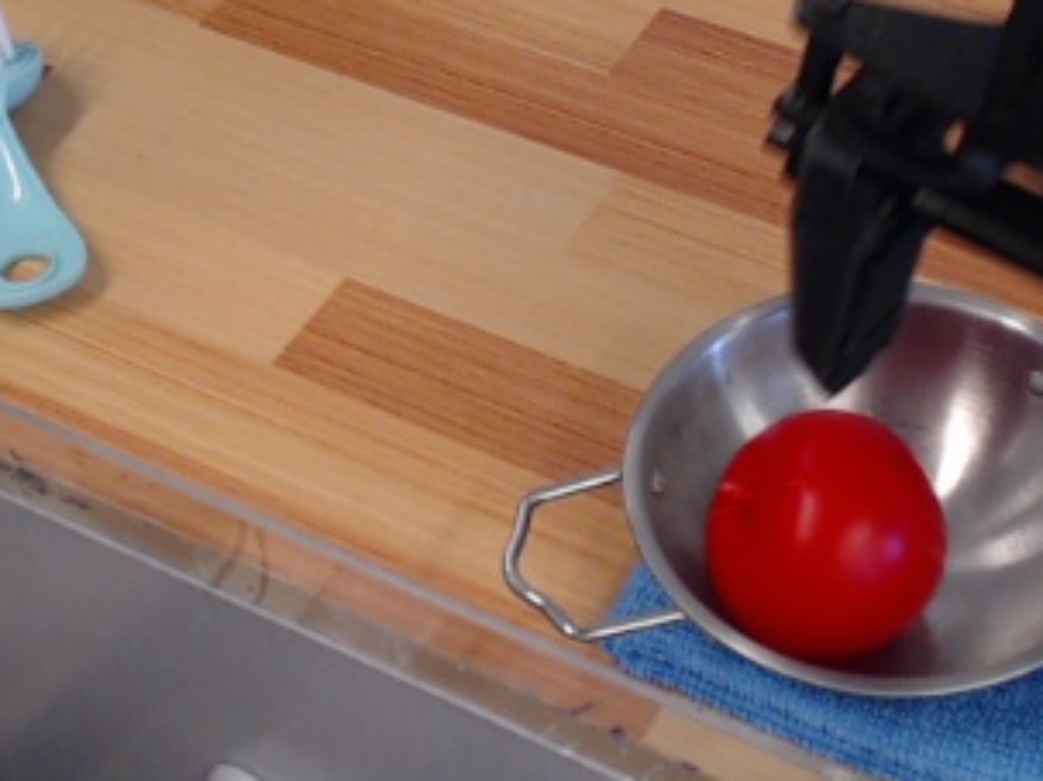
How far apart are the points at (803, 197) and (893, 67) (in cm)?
2.9
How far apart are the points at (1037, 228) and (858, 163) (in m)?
0.03
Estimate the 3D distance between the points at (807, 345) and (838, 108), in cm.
4.5
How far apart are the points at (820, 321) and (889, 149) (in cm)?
3.4
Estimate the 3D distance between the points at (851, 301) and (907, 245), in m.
0.02
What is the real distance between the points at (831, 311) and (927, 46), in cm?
4.9
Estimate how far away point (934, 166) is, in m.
0.34
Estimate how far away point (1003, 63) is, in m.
0.31
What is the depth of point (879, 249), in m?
0.35
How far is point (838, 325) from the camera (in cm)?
35.6
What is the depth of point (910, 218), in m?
0.36
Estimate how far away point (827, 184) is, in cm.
34.1
